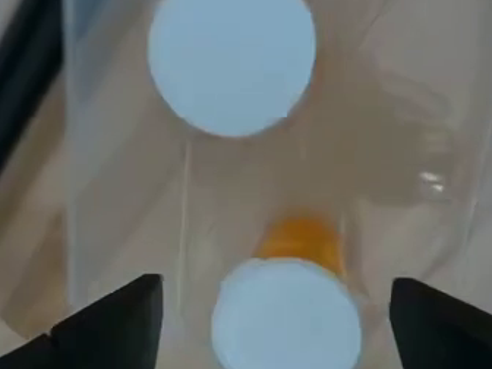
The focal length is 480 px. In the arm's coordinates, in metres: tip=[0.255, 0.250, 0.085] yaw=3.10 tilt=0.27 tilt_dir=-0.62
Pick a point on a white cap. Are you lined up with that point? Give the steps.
White cap: at (284, 319)
Spot straight below the gripper: (300, 269)
Offset right in the picture ≈ -0.004 m
Offset up in the picture ≈ -0.015 m
Picture right, in the arm's axes = (cos(yaw), sin(yaw)) = (cos(3.10), sin(3.10)) = (-0.999, 0.042)
Picture up, in the arm's axes = (-sin(yaw), cos(yaw)) = (-0.042, -0.999)
Move = offset right · picture right + offset up · picture up = -0.004 · (-0.999, 0.042) + (-0.015) · (-0.042, -0.999) = (0.005, 0.015) m
Target = tip + move = (0.255, 0.250) + (0.005, 0.015) = (0.260, 0.265) m
Distance to move = √(0.005² + 0.015²) = 0.016 m
Lined up (within 0.02 m)? 0.016 < 0.02, so yes
